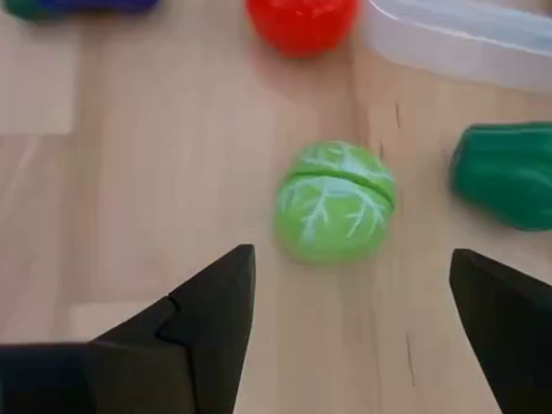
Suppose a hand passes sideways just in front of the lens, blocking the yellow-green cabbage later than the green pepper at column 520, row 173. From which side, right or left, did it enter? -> right
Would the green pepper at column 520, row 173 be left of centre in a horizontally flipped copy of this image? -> yes
